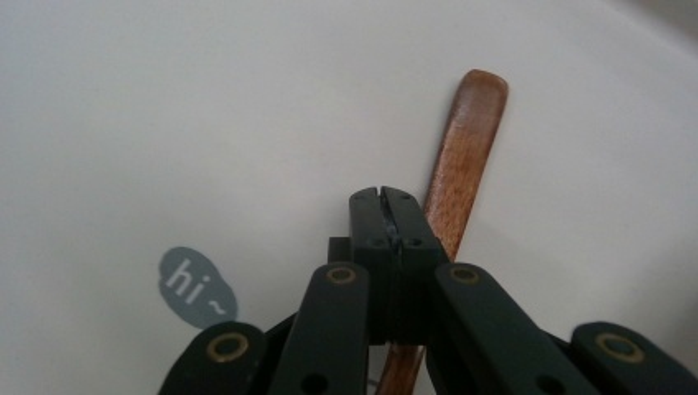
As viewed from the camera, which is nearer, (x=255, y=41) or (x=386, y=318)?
(x=386, y=318)

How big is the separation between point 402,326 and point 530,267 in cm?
5.6

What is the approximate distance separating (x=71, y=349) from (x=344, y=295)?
0.343ft

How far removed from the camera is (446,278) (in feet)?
0.227

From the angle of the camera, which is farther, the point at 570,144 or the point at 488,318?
the point at 570,144

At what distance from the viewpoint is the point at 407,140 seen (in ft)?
0.401

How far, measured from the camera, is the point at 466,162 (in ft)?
0.384

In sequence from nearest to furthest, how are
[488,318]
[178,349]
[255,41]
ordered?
[488,318], [178,349], [255,41]

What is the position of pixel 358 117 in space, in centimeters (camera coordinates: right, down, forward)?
(0.3, -2.8, 12.6)

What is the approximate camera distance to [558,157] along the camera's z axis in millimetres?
117

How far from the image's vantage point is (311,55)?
13.3 cm

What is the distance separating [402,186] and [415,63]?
0.153 ft

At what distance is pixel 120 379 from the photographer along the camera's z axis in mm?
109

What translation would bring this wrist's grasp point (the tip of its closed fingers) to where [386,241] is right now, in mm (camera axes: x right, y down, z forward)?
(-1, 3, -35)

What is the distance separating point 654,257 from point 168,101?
0.170m

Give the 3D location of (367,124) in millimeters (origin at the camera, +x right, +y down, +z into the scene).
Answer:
(7, -25, 125)

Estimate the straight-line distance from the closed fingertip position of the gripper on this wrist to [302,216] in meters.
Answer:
0.025

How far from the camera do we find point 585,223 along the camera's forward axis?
0.366 feet

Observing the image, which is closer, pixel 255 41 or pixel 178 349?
pixel 178 349

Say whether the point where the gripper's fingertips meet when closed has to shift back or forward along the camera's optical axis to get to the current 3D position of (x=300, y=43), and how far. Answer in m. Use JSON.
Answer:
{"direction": "forward", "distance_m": 0.022}

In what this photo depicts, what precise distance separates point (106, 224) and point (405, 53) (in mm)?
121

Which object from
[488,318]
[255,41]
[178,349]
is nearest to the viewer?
[488,318]

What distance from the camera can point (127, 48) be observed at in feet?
0.458

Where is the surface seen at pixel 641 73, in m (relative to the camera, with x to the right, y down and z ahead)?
(0.101, -0.043, 0.122)

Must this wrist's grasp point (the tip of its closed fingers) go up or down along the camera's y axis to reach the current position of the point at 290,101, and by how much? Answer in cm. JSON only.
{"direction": "up", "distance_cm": 4.1}

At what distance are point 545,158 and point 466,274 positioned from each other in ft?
0.223

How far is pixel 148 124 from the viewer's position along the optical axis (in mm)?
131
